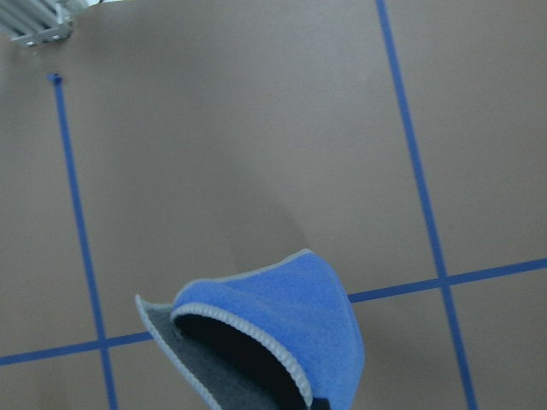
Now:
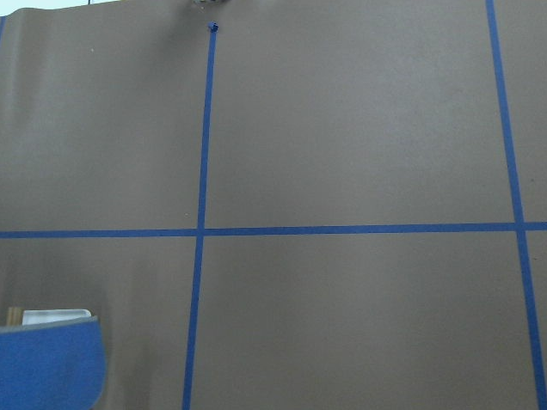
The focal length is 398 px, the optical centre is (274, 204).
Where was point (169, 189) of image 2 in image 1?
[53, 299]
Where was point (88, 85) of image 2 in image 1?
out of view
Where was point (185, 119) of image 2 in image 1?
[51, 207]
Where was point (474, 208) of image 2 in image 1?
[394, 268]
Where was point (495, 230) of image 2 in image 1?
[419, 289]
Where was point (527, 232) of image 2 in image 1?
[452, 287]
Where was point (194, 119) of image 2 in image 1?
[62, 207]
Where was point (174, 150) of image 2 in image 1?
[47, 250]
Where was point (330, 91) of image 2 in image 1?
[217, 148]
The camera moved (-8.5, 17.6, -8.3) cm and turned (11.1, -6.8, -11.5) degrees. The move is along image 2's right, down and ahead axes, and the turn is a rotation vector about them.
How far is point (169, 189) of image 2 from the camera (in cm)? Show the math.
Match in image 1: (53, 299)
Lens distortion: small
Corrected for the turn = (53, 299) rotated by (-11.1, 6.8, 11.5) degrees = (79, 334)
Disparity in y = 334 - 189 = 145 px
Pixels from centre = 334 - 204 = 130 px
Depth = (focal length * move down - pixels from centre * move ahead) / disparity = (398 * 17.6 - 130 * (-8.3)) / 145 = (7004.8 - (-1079)) / 145 = 8083.8 / 145 = 55.8 cm
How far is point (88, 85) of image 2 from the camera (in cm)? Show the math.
Match in image 1: out of view, so can't triangulate
Estimated depth: about 63.3 cm
